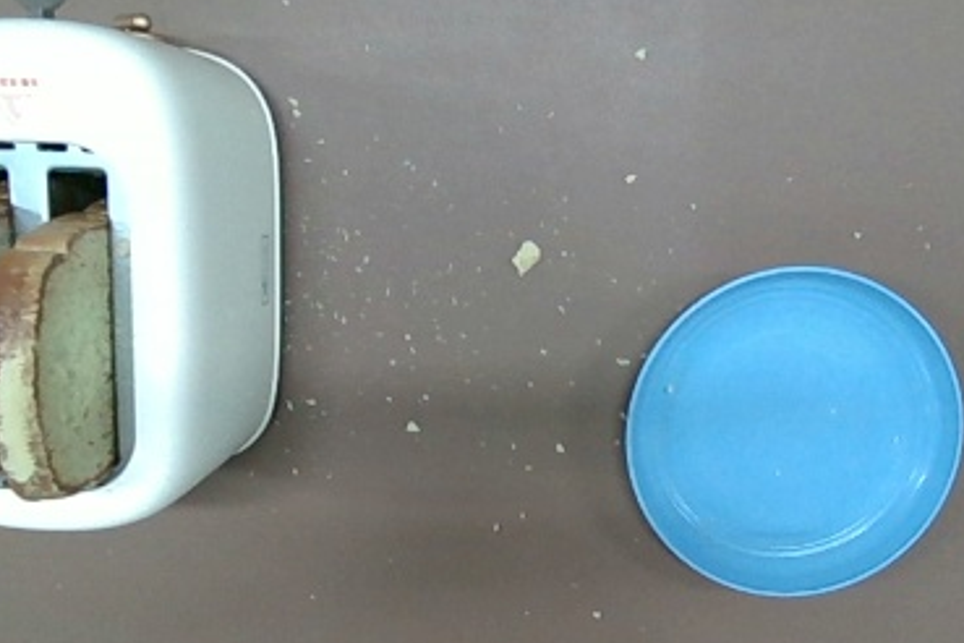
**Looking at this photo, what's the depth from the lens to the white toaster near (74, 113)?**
41.7 cm

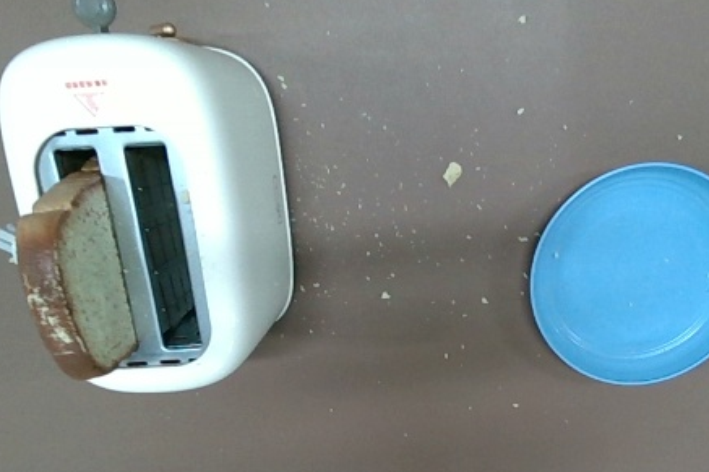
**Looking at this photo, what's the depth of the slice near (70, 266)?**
33.1 cm

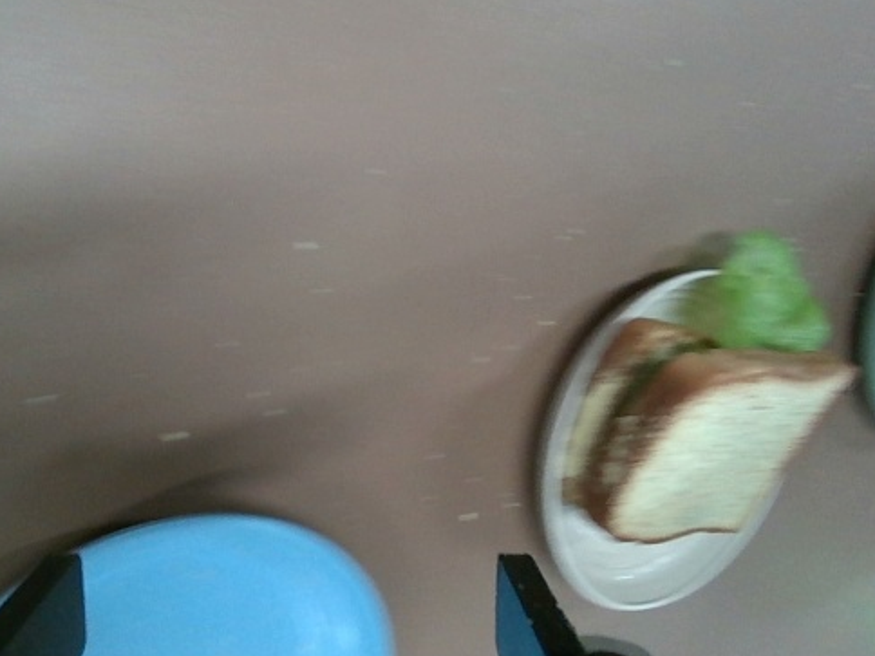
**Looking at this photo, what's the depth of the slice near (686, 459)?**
34.0 cm

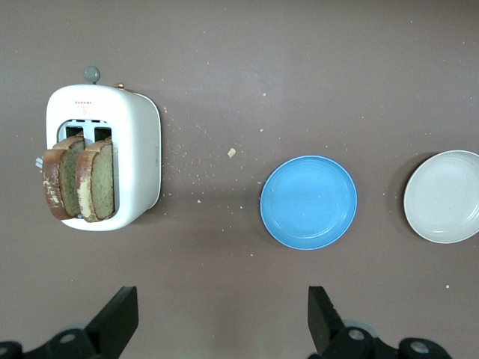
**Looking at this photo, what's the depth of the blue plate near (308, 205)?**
60.9 cm

